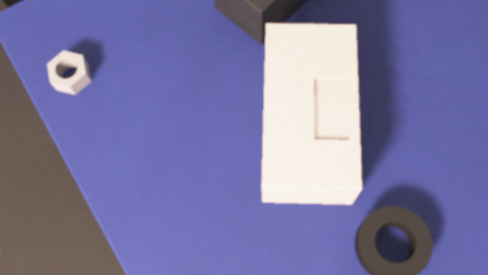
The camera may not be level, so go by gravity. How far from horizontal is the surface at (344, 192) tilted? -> 88 deg.
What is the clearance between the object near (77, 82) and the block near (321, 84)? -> 160 mm.
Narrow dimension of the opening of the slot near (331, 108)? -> 27 mm.
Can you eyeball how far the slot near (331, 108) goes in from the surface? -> 3 mm.
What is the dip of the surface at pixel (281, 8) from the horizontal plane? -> 90 deg.
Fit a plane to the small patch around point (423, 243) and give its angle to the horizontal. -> 0 deg.
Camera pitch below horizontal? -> 70 deg.
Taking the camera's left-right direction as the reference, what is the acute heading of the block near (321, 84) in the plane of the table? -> 88 deg.
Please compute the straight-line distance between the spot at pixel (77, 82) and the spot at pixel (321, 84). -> 216 mm.
